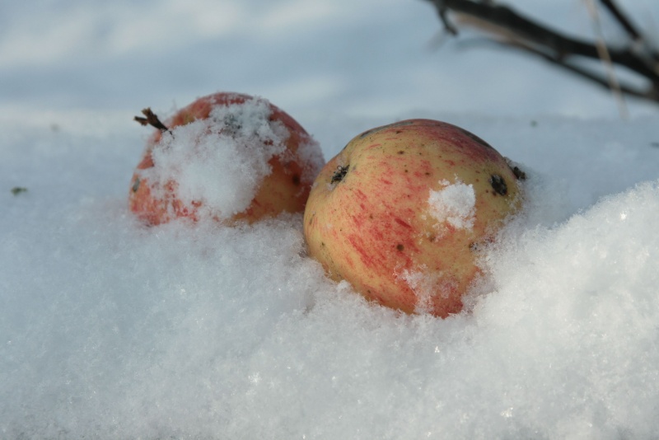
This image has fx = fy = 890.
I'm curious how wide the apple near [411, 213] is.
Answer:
I'd put it at 7.0 cm.
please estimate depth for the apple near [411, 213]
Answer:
27.4 cm or so.
